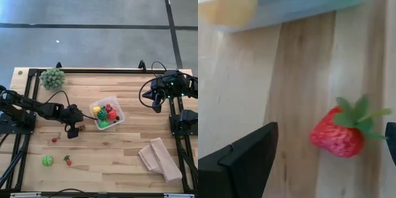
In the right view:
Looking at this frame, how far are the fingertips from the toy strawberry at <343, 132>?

I'd put it at 0.4 cm.

